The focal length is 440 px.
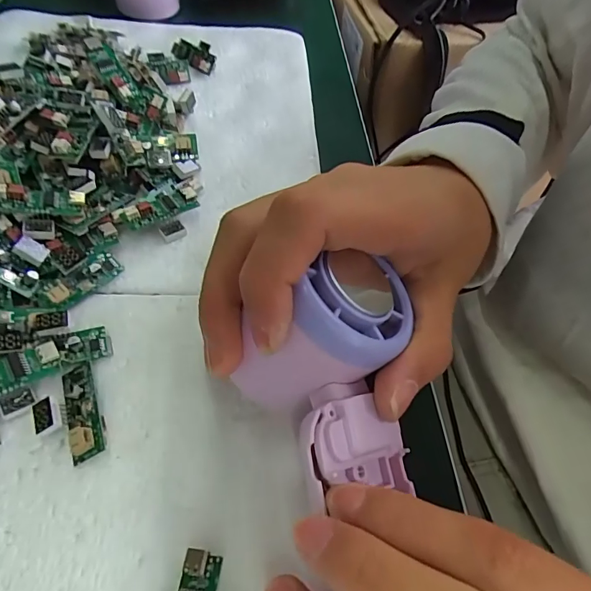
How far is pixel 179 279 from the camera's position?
0.22m

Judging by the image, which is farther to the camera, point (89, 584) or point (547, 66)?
point (547, 66)

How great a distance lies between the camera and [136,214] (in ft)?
0.72

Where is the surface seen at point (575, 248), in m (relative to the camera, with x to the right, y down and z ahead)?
(0.150, -0.025, 0.235)

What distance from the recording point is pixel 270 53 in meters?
0.34

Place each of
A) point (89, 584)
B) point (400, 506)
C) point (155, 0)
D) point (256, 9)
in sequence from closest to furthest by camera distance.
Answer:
point (400, 506), point (89, 584), point (155, 0), point (256, 9)

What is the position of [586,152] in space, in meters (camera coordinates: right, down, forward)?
(0.140, -0.069, 0.211)

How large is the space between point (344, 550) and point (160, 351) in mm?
117

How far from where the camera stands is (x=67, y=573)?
0.475 feet

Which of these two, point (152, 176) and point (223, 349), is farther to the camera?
point (152, 176)

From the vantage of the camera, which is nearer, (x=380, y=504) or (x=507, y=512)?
(x=380, y=504)

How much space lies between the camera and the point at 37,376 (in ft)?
0.56

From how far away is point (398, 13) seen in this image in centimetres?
47.4

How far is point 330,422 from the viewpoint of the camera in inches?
5.52

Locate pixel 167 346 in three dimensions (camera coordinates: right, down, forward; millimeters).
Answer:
(-57, 23, 195)

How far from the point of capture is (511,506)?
0.990 feet

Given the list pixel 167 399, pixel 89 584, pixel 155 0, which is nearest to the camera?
pixel 89 584

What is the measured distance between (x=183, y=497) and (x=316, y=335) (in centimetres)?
8.1

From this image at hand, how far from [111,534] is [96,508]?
0.01 metres

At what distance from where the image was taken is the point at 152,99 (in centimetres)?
24.7

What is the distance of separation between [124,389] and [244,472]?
0.200 ft

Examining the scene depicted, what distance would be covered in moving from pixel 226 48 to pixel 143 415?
0.971 ft

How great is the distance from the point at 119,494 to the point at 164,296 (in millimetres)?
90
